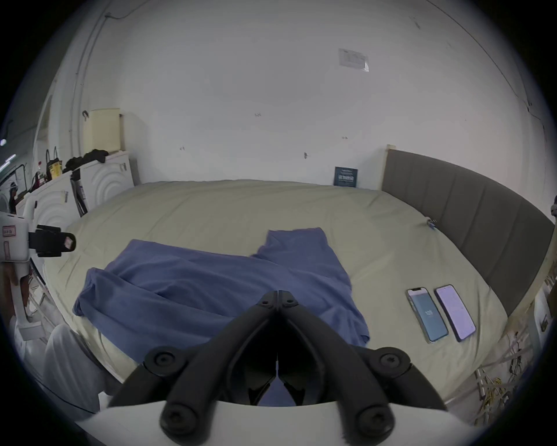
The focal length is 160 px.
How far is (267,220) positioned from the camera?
0.573 m

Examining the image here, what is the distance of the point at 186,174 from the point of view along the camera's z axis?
1218mm

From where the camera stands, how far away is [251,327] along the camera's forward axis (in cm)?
6.8

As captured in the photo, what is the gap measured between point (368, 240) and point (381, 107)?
1.074 meters

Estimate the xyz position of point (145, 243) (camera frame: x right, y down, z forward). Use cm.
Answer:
(-41.7, 6.4, 40.5)

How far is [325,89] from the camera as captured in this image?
851 mm

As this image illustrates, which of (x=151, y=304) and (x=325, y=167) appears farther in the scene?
(x=325, y=167)

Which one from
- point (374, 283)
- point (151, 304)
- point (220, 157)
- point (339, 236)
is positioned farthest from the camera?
point (220, 157)

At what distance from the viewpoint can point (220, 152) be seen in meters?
1.122

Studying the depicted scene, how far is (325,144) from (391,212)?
2.231 ft

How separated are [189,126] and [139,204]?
738 mm

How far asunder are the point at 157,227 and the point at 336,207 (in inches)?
28.70

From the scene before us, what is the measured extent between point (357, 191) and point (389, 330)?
33.83 inches

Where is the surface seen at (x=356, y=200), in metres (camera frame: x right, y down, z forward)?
(0.388, -0.113, 0.764)

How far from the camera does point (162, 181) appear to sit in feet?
3.692

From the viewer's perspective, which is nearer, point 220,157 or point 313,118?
point 313,118

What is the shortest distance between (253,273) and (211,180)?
1113 mm

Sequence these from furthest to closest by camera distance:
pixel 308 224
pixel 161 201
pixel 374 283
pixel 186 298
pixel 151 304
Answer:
1. pixel 161 201
2. pixel 308 224
3. pixel 374 283
4. pixel 186 298
5. pixel 151 304

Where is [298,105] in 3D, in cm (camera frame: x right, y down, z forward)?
(13.7, -79.9, 92.8)

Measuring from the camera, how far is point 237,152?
1.115 metres

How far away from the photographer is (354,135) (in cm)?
98.1

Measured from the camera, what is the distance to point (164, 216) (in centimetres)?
58.2

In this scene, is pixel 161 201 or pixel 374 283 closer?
pixel 374 283
